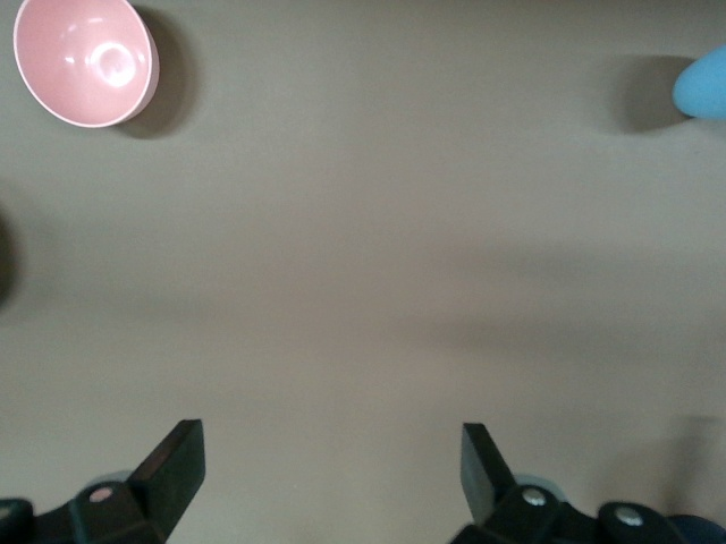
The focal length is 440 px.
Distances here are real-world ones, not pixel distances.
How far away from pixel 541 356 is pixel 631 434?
0.169 m

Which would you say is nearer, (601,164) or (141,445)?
(601,164)

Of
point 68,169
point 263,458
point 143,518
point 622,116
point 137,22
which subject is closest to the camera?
point 143,518

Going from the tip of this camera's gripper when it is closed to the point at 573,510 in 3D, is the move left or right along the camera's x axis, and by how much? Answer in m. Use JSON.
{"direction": "right", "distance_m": 0.061}

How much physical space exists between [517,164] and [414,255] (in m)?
0.154

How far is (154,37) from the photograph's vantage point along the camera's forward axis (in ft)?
1.540

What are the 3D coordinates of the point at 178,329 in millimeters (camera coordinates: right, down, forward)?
(-236, 70, 551)

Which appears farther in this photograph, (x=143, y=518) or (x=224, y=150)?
(x=224, y=150)

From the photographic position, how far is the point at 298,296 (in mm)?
535

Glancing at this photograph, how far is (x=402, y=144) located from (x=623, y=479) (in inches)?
20.88

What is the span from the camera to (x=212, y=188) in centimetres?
50.7

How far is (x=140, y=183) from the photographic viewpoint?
0.508 metres

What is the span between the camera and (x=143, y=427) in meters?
0.588

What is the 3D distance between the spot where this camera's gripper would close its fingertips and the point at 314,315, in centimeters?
38.0

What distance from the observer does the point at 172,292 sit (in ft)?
1.770

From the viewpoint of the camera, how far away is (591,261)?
0.514 meters

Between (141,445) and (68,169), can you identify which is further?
(141,445)

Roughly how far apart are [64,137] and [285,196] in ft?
0.858

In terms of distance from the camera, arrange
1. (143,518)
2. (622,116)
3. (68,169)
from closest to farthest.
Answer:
(143,518) < (622,116) < (68,169)

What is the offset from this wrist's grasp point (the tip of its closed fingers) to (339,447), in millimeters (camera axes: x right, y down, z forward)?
(-24, 172, 420)

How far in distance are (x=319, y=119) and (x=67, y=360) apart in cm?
44.8

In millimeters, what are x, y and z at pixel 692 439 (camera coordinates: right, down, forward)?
(426, 216, 567)

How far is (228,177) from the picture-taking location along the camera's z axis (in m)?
0.503

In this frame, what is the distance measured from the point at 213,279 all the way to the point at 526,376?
407mm

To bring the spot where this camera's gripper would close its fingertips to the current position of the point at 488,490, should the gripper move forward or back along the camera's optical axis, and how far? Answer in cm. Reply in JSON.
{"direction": "back", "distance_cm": 4.8}

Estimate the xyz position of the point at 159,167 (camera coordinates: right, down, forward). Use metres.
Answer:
(-0.238, -0.123, 0.503)

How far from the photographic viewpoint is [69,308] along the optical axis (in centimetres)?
54.8
